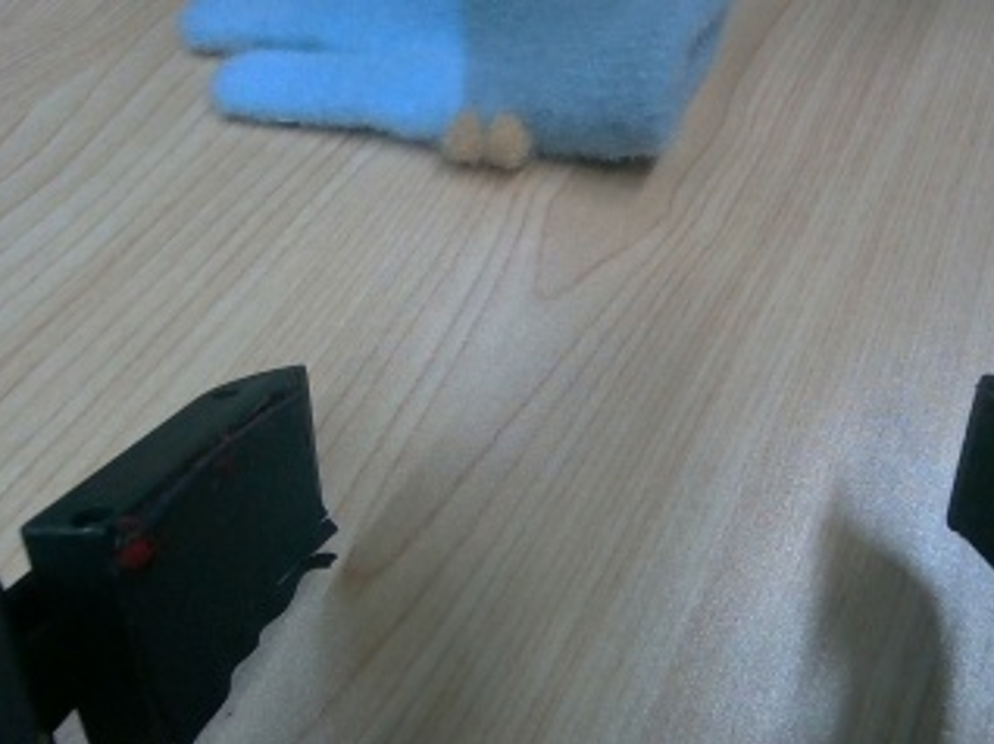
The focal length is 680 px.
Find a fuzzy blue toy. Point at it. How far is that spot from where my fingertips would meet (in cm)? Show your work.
Where the fingertips would meet: pixel (630, 420), depth ≈ 11.4 cm
Fuzzy blue toy: pixel (501, 79), depth ≈ 13.9 cm
Ahead = object depth − fingertip depth = 13.9 − 11.4 = 2.5 cm
Right of the fingertips ≈ -2.4 cm
Down from the fingertips ≈ -6.8 cm
Straight-line distance = √(ahead² + right² + down²) = √(2.5² + (-2.4)² + (-6.8)²) = 7.6 cm
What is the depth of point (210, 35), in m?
0.162
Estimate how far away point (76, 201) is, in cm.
14.1
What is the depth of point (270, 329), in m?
0.125
